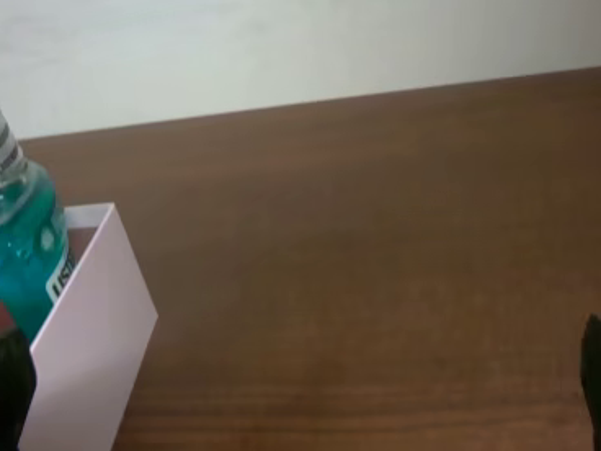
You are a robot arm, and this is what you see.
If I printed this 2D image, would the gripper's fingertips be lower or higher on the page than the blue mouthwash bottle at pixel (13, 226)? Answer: Lower
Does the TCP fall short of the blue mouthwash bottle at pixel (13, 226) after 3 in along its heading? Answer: Yes
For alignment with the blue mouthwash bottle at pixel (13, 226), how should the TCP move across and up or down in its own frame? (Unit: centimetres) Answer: 12.0 cm left, then 5.1 cm down
